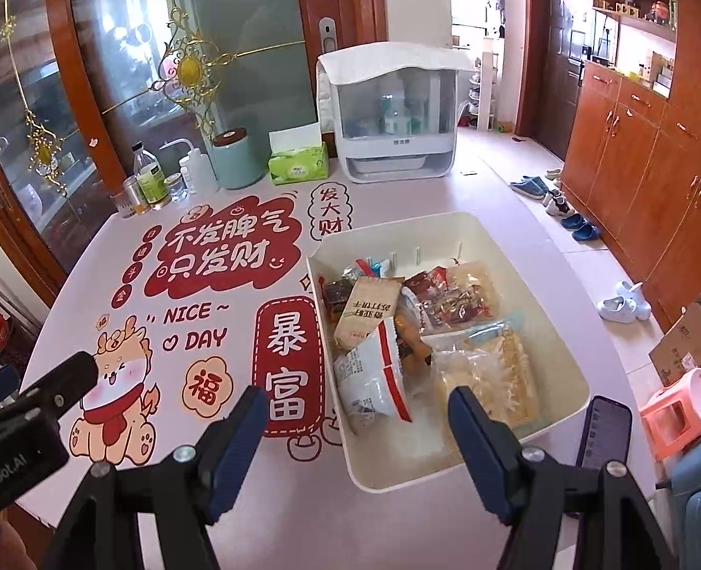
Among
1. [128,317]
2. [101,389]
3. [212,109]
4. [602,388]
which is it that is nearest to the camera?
[602,388]

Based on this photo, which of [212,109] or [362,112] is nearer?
[362,112]

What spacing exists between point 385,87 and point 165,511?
2.147 ft

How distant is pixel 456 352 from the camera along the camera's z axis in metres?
0.288

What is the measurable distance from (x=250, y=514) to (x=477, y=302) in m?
0.359

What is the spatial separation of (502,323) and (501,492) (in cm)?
29.6

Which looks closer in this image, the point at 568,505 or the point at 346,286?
the point at 568,505

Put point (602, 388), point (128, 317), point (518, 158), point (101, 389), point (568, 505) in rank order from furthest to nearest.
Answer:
point (518, 158), point (128, 317), point (101, 389), point (602, 388), point (568, 505)

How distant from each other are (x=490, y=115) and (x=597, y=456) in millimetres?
3374

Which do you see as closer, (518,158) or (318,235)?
(318,235)

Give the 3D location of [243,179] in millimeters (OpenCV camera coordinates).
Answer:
(-264, -261, 713)

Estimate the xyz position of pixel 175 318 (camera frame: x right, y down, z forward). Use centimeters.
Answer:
(-29.1, 5.1, 46.2)

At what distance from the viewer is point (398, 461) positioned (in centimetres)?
29.0

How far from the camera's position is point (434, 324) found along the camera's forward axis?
0.356 m

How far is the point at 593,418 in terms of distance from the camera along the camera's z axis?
27.2 cm

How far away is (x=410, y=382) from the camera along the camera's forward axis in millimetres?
333

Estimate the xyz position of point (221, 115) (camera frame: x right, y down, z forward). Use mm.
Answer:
(-339, -452, 693)

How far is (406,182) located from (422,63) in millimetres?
270

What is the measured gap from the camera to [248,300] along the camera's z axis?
0.471 m

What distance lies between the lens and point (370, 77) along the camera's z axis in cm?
47.8

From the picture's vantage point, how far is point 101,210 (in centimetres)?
87.2

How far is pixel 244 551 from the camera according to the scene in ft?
0.753

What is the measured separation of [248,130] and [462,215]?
618 mm
